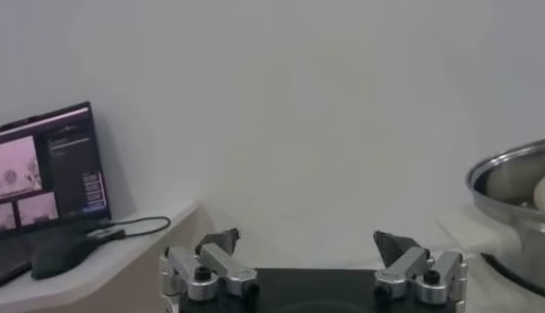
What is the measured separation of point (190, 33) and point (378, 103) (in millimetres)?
395

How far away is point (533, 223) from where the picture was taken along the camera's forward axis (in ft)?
0.827

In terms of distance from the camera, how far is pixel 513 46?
23.04 inches

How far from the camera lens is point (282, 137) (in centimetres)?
68.5

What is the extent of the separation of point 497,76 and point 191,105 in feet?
1.901

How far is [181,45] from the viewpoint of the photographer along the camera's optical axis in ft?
2.327

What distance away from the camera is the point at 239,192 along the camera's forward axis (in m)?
0.711

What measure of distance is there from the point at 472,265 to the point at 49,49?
87.0 centimetres

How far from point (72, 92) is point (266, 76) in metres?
0.423

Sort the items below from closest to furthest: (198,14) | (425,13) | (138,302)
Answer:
1. (425,13)
2. (198,14)
3. (138,302)

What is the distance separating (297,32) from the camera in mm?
661

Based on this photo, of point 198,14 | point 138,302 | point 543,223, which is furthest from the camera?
point 138,302

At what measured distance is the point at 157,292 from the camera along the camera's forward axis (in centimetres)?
76.3

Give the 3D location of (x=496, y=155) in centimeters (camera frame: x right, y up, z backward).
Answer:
(27.6, 0.1, -41.0)

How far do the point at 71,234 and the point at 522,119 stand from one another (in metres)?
0.805

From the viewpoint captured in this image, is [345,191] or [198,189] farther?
[198,189]

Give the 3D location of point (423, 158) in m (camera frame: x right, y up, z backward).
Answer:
(0.282, -0.004, -0.635)

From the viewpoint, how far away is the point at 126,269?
773 millimetres

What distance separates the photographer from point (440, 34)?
0.609 m

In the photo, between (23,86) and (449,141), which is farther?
(23,86)

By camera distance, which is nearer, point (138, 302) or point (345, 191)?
point (345, 191)

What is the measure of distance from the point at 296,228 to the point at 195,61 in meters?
0.389

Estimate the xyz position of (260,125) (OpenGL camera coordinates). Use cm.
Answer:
(-2.3, 6.0, -69.1)
